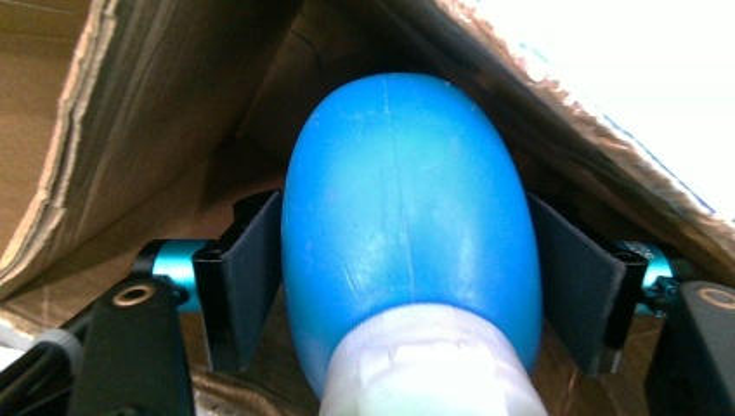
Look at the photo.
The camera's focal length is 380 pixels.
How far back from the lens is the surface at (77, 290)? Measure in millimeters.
~86 millimeters
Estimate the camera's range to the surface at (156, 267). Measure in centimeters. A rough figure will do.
~7 centimeters
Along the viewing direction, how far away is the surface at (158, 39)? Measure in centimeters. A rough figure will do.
~7 centimeters
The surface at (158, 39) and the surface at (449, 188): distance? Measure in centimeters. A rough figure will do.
~6 centimeters
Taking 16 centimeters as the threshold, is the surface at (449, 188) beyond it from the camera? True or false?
False
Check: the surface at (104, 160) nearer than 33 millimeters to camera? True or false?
False
